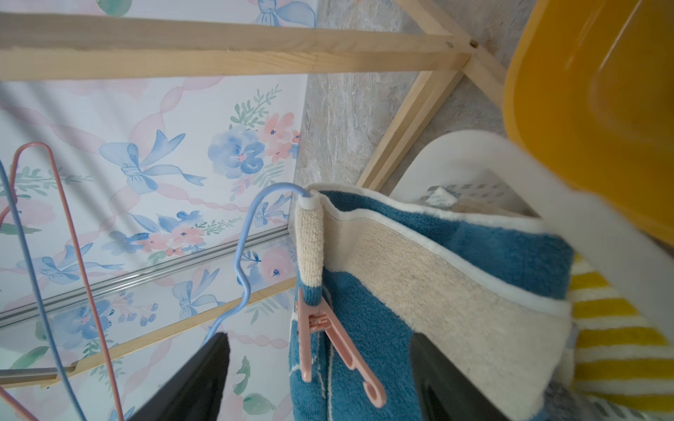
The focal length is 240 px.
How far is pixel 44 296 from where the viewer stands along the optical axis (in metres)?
0.67

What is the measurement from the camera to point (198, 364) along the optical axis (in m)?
0.07

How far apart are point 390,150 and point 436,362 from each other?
23.1 cm

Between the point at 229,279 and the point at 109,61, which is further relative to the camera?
the point at 229,279

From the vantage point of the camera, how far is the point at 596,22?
12.8 centimetres

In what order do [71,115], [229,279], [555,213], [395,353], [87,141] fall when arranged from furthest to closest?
[229,279], [87,141], [71,115], [395,353], [555,213]

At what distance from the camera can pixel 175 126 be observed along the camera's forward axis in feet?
1.57

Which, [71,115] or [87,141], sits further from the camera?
[87,141]

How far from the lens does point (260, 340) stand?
750 millimetres

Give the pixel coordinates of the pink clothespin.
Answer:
(339,341)

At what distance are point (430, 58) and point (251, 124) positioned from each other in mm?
446

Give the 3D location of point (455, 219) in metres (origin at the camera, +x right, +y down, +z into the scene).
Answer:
(0.082, 0.005, 0.145)

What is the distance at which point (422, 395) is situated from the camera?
0.09m

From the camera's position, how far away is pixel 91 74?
0.326ft

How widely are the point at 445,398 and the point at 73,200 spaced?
71.5 centimetres

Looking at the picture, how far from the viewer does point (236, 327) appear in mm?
755

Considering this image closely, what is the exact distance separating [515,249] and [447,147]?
0.06 m

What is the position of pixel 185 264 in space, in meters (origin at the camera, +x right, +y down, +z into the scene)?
(-0.470, 0.172, 0.809)
